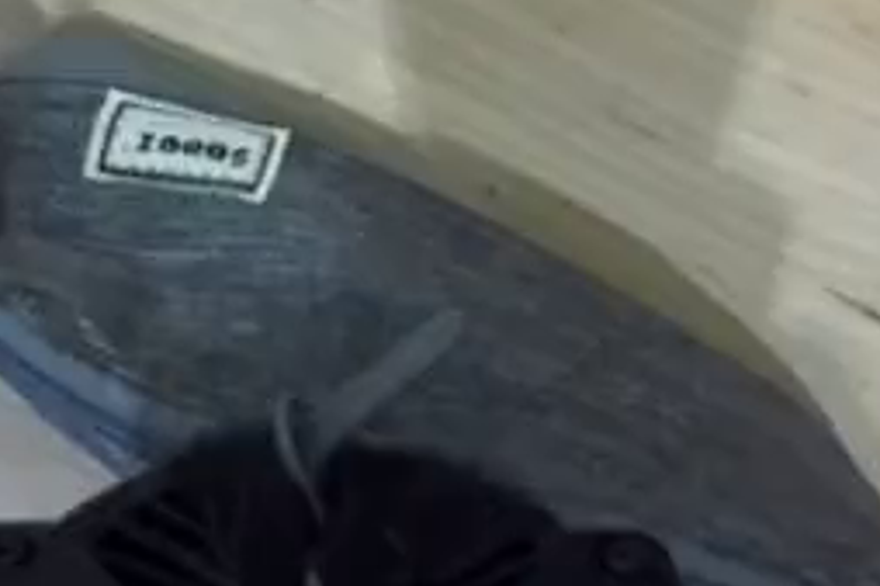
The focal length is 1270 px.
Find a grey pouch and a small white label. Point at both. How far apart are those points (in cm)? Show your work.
Grey pouch: pixel (213, 275), depth ≈ 23.4 cm
Small white label: pixel (174, 147), depth ≈ 24.4 cm
Offset across the image ≈ 2.7 cm
Depth offset = 24.4 − 23.4 = 1.0 cm
Total distance = √(offset across the image² + depth offset²) = √(2.7² + 1.0²) = 2.9 cm
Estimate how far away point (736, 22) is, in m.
0.26
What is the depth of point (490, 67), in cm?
27.2
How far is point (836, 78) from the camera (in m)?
0.26
